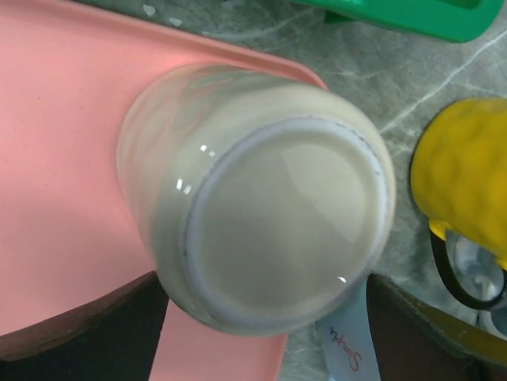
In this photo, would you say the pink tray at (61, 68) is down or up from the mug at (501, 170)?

up

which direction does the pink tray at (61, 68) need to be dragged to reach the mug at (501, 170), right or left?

right

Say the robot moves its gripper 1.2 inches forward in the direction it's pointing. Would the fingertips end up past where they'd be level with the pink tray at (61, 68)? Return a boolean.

false

